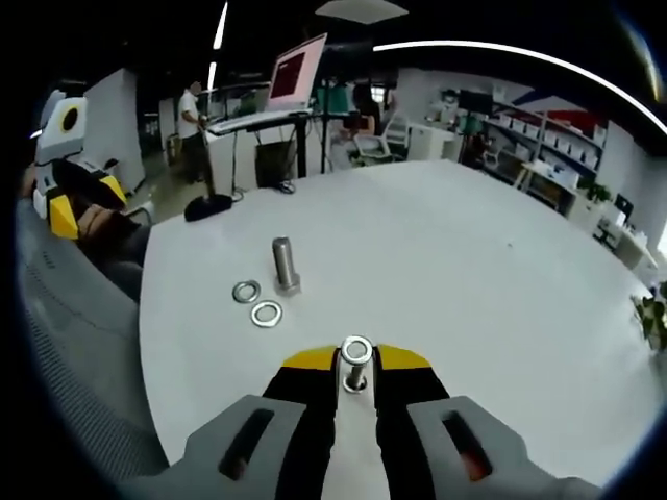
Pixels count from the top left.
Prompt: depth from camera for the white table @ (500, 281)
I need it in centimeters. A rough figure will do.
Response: 28 cm.

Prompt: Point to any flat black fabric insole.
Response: I don't see any flat black fabric insole in this image.

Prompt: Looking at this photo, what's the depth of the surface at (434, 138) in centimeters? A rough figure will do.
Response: 305 cm.

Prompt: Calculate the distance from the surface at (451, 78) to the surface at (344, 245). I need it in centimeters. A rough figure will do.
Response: 576 cm.

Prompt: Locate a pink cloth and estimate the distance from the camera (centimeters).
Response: No pink cloth in view, so I can't say.

